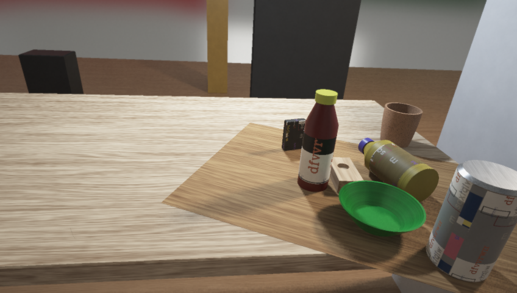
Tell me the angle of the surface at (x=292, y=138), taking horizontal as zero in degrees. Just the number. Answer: 90
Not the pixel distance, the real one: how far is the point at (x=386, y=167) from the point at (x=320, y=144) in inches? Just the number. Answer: 5
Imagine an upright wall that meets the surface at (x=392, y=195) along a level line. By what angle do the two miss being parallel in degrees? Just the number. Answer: 39
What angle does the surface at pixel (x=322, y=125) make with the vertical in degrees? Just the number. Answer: 21
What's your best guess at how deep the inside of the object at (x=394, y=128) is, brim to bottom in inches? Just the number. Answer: 3
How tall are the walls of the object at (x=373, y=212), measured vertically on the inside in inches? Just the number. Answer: 1
